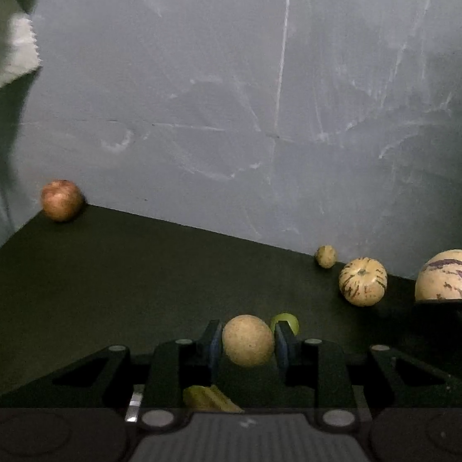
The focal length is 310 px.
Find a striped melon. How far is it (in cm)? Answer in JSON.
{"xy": [453, 277], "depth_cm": 13.7}
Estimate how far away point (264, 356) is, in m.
0.140
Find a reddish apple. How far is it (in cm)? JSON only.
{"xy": [60, 199], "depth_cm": 37.2}
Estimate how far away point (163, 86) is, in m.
0.294
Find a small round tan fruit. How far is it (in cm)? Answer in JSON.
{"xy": [247, 340], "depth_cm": 13.9}
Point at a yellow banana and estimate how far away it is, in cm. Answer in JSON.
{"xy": [209, 397], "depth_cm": 21.2}
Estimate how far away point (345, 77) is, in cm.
24.4
